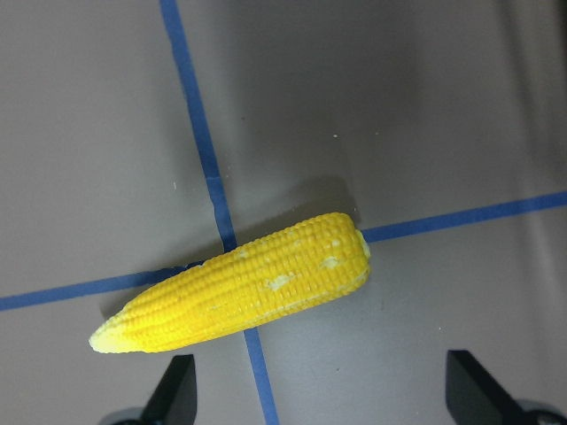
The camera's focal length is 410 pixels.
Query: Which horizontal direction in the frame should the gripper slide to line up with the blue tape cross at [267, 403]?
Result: Left
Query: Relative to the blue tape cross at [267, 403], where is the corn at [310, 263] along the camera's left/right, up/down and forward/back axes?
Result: Right 1.1 in / up 4.5 in / back 3.1 in
